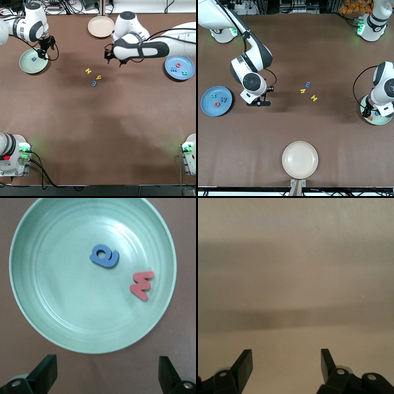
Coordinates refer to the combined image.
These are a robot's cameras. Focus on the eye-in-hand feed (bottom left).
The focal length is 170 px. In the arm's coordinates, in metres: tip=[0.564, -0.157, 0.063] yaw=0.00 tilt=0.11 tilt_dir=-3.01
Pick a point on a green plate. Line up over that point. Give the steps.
Green plate: at (28, 305)
Going straight down, the gripper lands at: (114, 347)
Gap right in the picture ≈ -0.110 m
Gap up in the picture ≈ 0.050 m
Picture right, in the arm's axes = (cos(yaw), sin(yaw)) = (cos(0.00), sin(0.00)) = (1.000, 0.000)
Picture up, in the arm's axes = (-sin(yaw), cos(yaw)) = (0.000, 1.000)
Move = gap right × picture right + gap up × picture up = -0.110 × (1.000, 0.000) + 0.050 × (0.000, 1.000) = (-0.110, 0.050) m
Goal = tip + move = (0.564, -0.157) + (-0.110, 0.050) = (0.454, -0.107) m
Length of the move = √((-0.110)² + 0.050²) = 0.121 m
Lined up before moving (within 0.02 m)? 0.121 ≥ 0.02, so no
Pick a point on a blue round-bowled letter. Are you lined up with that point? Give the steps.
Blue round-bowled letter: at (104, 256)
Going straight down, the gripper lands at: (114, 347)
Gap right in the picture ≈ -0.011 m
Gap up in the picture ≈ 0.108 m
Picture right, in the arm's axes = (cos(yaw), sin(yaw)) = (cos(0.00), sin(0.00)) = (1.000, 0.000)
Picture up, in the arm's axes = (-sin(yaw), cos(yaw)) = (0.000, 1.000)
Move = gap right × picture right + gap up × picture up = -0.011 × (1.000, 0.000) + 0.108 × (0.000, 1.000) = (-0.011, 0.108) m
Goal = tip + move = (0.564, -0.157) + (-0.011, 0.108) = (0.553, -0.049) m
Length of the move = √((-0.011)² + 0.108²) = 0.109 m
Lined up (within 0.02 m)? 0.109 ≥ 0.02, so no
